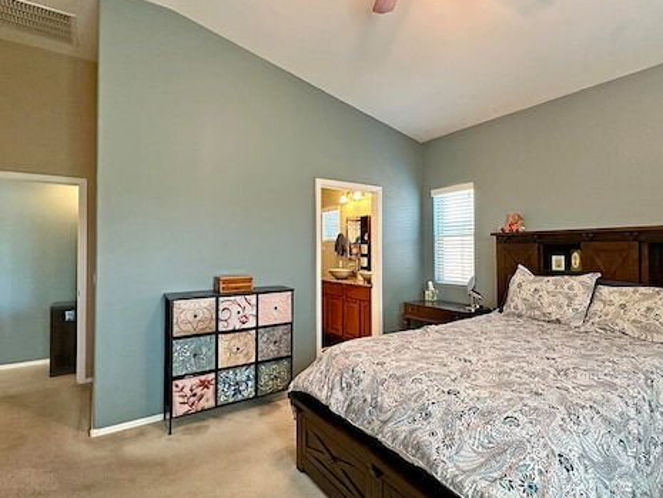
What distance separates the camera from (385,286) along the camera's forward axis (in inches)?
197

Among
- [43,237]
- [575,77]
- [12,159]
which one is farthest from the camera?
[43,237]

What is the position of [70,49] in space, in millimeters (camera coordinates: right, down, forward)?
(-2650, -2051, 4298)

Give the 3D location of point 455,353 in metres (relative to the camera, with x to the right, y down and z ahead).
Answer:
(0.73, 0.61, 2.27)

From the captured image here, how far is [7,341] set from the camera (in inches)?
202

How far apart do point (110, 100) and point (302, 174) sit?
1.82 metres

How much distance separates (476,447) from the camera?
142 cm

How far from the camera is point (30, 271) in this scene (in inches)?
207

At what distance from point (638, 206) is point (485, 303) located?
1.83m

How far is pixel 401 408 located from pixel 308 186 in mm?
3000

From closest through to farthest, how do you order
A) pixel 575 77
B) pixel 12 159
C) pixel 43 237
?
pixel 575 77
pixel 12 159
pixel 43 237

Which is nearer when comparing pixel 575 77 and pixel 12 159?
pixel 575 77

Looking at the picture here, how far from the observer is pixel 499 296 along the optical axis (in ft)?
13.2

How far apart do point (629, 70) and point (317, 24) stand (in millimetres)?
2663

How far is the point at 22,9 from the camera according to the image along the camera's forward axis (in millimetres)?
3638

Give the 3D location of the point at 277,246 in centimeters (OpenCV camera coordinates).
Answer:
(-54, -3, 419)

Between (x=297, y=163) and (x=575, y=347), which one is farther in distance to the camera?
(x=297, y=163)

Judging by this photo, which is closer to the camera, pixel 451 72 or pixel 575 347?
pixel 575 347

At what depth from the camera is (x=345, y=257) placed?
21.5 feet

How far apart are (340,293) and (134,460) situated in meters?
3.35

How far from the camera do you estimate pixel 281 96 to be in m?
4.20

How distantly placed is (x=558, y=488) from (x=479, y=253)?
3.57 m

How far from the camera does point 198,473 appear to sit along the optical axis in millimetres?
2648
